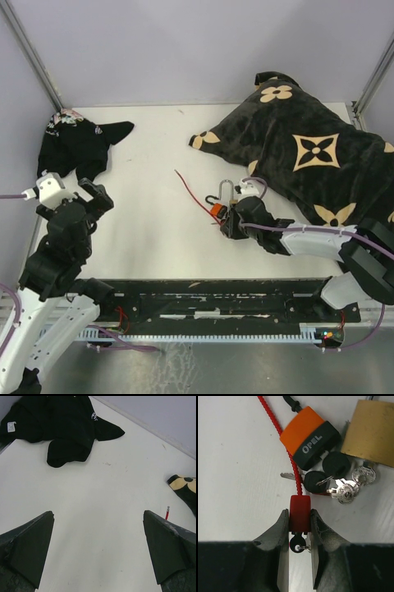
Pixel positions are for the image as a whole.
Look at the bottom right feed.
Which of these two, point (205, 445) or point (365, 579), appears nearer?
point (365, 579)

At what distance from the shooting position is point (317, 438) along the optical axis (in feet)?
0.440

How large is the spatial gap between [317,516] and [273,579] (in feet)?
0.225

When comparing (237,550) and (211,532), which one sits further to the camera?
(211,532)

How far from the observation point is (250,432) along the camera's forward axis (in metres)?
0.190

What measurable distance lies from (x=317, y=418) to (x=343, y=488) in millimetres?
67

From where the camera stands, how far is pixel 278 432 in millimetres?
172

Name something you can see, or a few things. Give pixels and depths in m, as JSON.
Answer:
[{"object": "brass padlock", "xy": [385, 435], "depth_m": 0.118}]

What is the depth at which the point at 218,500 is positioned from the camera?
0.226 meters

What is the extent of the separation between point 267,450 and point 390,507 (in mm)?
140

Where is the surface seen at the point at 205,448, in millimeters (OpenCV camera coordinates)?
(-126, -63, 226)

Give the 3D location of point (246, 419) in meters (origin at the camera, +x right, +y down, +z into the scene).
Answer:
(-0.058, -0.089, 0.190)

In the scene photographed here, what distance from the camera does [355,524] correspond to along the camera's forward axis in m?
0.151

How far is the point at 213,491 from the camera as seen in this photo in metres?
0.229

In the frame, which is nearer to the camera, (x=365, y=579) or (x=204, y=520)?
(x=365, y=579)

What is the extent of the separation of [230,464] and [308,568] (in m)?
0.161

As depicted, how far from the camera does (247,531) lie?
0.690 ft

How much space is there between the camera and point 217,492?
225mm
